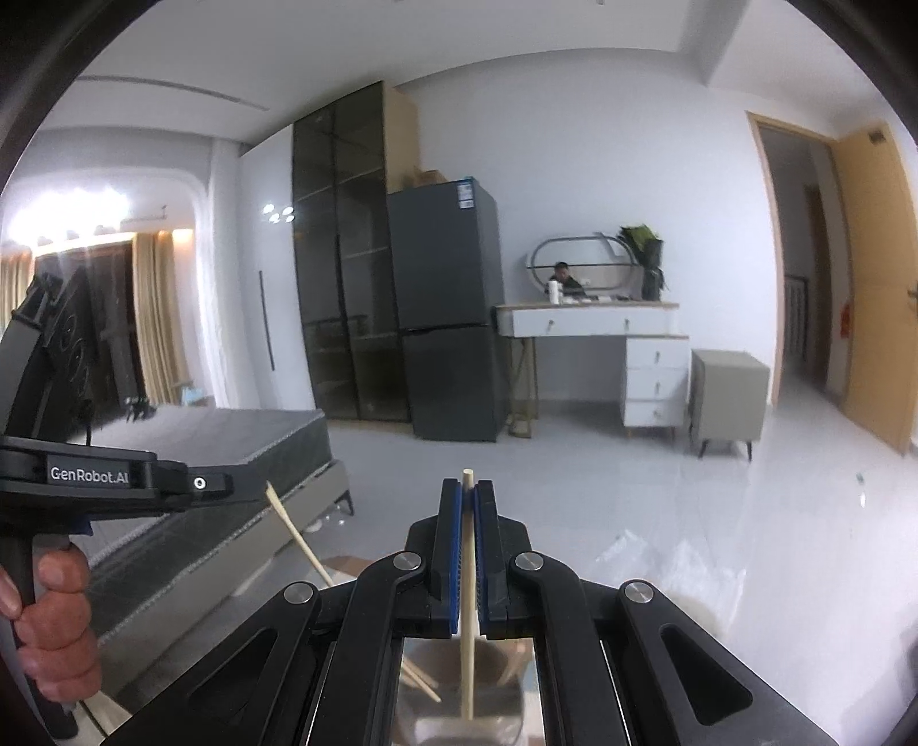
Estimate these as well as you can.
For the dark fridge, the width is 1.7 feet.
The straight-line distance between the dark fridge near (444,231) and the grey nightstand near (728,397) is 5.2 feet.
